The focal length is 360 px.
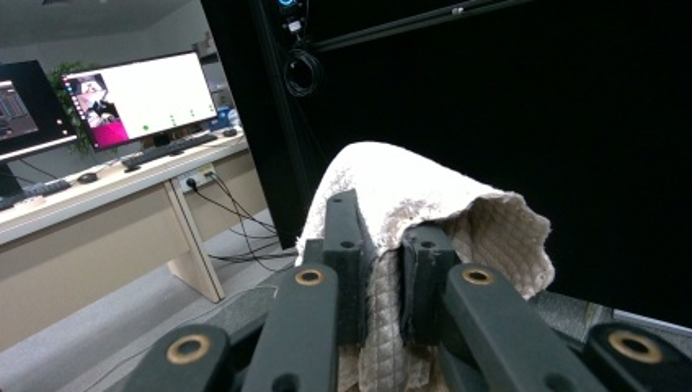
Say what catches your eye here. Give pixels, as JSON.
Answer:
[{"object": "cloth", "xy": [407, 188]}]

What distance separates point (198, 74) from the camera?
6.038 feet

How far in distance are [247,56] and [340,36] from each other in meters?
0.383

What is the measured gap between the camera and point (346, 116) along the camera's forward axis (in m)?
1.358

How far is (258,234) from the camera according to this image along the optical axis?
2366mm

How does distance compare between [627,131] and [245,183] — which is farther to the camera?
[245,183]

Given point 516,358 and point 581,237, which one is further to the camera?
point 581,237

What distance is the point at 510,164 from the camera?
3.516ft

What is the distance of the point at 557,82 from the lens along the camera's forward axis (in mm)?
906

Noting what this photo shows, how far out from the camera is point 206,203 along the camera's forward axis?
1.671m

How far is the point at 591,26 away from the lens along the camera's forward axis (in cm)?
81.8

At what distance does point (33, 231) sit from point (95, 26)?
5.471 m

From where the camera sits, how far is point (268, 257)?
2091 mm

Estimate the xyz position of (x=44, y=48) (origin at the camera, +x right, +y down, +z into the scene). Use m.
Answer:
(-4.243, -2.092, 4.967)

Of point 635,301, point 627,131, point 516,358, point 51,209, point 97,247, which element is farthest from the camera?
point 97,247

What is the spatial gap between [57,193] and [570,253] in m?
1.872

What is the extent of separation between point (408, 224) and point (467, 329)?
0.105 ft

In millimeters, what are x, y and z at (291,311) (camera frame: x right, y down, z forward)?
(-9, 20, 61)
